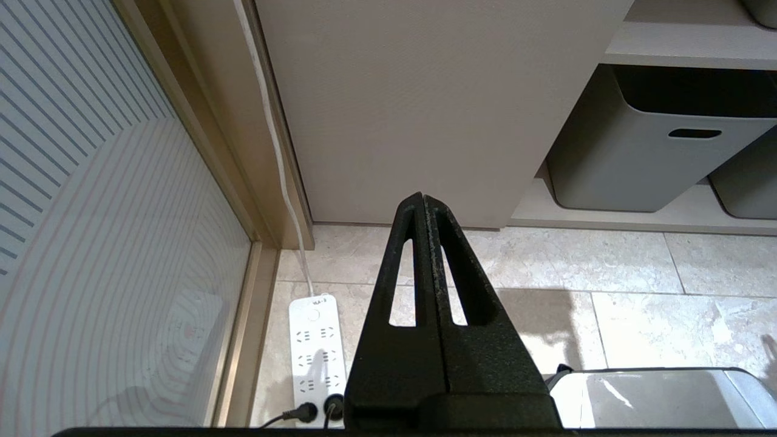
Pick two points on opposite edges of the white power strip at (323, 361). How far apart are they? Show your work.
Physical span ≈ 9.1 cm
Endpoints: (292, 363), (344, 360)
Span in pixels = √((344 − 292)² + (363 − 360)²) = 52 px
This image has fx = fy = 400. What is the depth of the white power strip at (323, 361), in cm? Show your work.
Distance from the camera = focal length × physical span / span in pixels = 400 × 9.1 / 52 = 70.0 cm
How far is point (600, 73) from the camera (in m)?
0.641
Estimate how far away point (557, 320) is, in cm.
76.6
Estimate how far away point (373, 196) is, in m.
0.745
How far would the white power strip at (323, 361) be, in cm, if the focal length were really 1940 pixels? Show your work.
Distance from the camera = focal length × physical span / span in pixels = 1940 × 9.1 / 52 = 339.5 cm
